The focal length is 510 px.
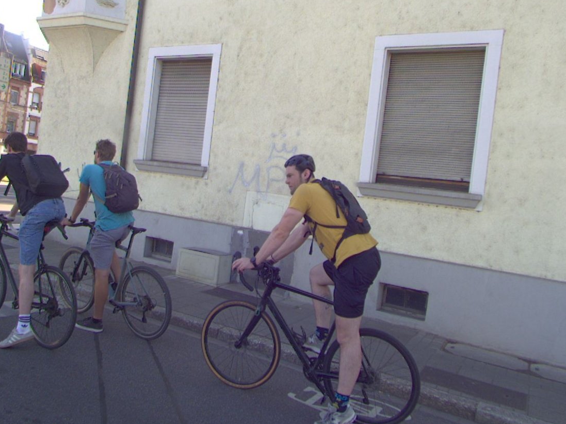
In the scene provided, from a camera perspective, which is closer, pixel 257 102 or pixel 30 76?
pixel 257 102

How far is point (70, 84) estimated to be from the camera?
954 cm

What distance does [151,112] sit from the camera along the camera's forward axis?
8.63m

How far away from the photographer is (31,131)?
64.4 metres

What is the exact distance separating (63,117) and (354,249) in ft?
26.1

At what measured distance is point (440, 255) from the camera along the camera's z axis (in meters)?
6.51

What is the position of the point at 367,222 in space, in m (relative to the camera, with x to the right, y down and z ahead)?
(0.59, 0.07, 3.70)

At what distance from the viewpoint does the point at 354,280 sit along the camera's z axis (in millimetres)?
3579

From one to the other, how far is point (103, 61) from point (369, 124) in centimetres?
522

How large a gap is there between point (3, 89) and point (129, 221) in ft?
24.9

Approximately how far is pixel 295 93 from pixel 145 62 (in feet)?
9.94

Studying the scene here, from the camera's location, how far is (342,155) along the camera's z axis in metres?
7.09

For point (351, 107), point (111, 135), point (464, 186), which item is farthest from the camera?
point (111, 135)

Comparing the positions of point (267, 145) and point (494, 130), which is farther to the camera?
point (267, 145)

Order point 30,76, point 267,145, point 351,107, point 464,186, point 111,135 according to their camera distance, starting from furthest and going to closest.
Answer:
point 30,76 → point 111,135 → point 267,145 → point 351,107 → point 464,186

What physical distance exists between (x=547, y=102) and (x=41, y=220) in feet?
18.1

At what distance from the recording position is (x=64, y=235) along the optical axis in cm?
435

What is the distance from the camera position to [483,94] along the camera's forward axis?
20.8 feet

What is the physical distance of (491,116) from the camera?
20.6 ft

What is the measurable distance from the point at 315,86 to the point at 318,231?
13.0 feet

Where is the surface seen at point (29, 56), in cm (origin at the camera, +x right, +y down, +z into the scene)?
(-3340, -1966, 6370)

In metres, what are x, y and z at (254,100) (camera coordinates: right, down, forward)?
(-0.44, -1.63, 7.67)
